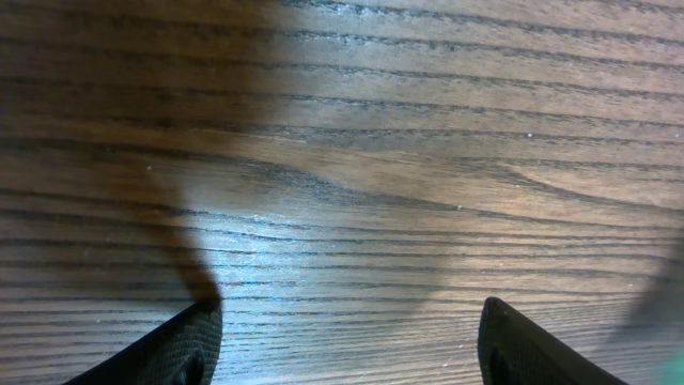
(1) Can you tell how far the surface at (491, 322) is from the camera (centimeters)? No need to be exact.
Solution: About 9 centimeters
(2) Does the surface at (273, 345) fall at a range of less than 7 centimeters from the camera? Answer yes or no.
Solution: No
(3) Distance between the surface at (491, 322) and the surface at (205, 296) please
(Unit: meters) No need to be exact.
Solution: About 0.08 meters
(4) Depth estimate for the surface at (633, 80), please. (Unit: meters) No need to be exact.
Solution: About 0.10 meters
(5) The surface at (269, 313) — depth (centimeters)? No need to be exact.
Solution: About 10 centimeters
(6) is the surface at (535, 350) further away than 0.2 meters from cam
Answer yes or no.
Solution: No
